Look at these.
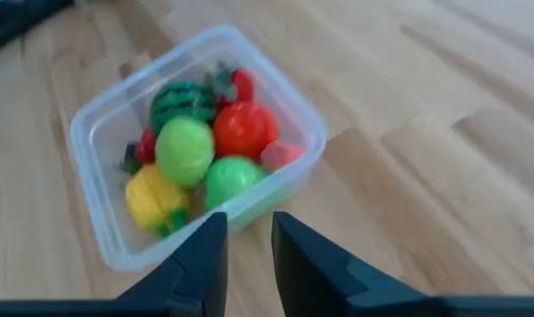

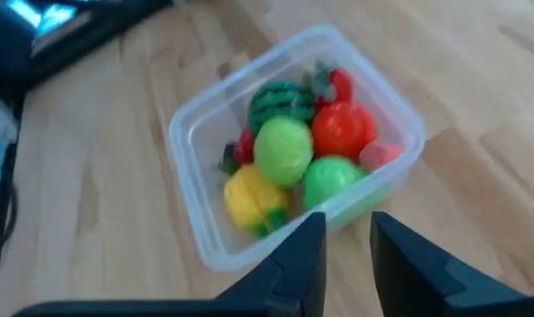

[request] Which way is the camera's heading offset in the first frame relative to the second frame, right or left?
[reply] right
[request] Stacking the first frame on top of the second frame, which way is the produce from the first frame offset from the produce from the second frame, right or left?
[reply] left
